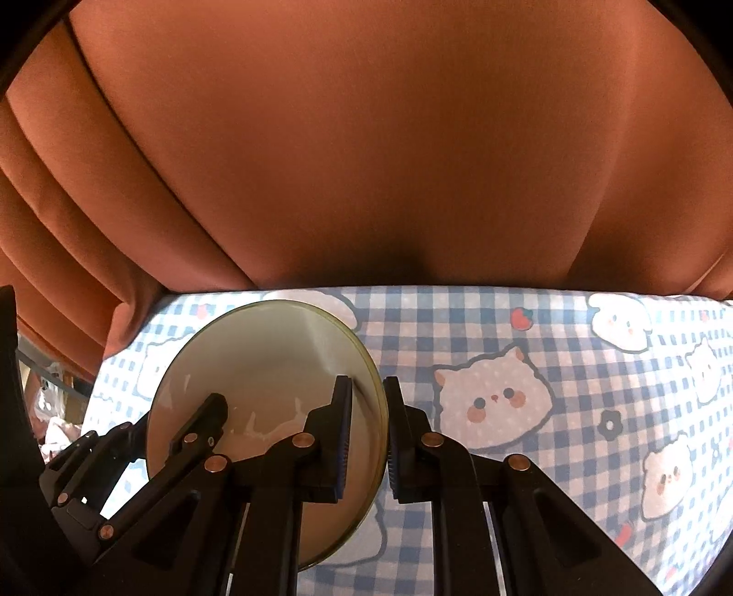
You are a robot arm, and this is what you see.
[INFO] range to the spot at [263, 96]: 121 millimeters
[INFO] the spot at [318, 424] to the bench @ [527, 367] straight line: 198 millimeters
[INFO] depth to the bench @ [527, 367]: 211 millimeters
